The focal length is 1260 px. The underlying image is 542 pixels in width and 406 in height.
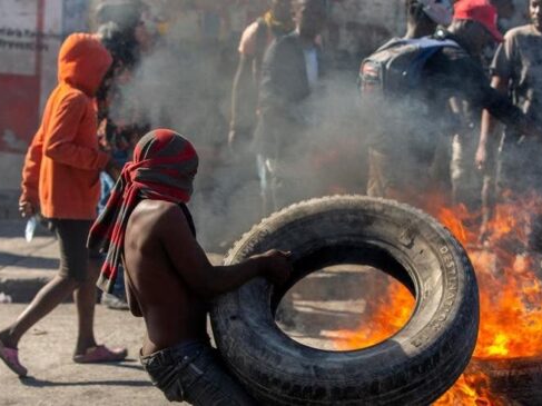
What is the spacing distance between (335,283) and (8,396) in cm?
318

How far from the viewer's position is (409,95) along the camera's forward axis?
7623 millimetres

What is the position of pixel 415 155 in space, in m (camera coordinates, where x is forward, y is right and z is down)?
(7.97, 0.91, -0.30)

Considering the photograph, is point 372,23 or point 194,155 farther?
point 372,23

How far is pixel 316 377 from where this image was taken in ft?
15.3

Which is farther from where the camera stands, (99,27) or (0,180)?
(0,180)

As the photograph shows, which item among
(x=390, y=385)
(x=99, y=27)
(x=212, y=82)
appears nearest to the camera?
(x=390, y=385)

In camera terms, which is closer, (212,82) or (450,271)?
(450,271)

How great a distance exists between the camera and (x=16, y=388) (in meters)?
6.89

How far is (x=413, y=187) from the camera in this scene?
794 centimetres

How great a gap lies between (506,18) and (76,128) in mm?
5037

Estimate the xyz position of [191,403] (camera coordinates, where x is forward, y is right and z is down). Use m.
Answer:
(4.88, -0.31, 0.78)

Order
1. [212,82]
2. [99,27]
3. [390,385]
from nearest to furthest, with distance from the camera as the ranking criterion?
[390,385] → [99,27] → [212,82]

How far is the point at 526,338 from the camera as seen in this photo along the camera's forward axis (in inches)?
233

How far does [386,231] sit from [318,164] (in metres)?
4.28

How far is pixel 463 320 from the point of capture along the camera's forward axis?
15.9ft

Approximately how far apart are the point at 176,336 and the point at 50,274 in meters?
4.95

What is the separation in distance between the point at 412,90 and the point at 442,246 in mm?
2667

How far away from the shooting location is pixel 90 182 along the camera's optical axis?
23.9 feet

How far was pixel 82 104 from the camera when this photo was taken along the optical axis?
284 inches

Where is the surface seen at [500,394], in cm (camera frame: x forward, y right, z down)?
(542, 98, 82)

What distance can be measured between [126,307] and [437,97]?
275 centimetres

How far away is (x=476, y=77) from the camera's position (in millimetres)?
7575
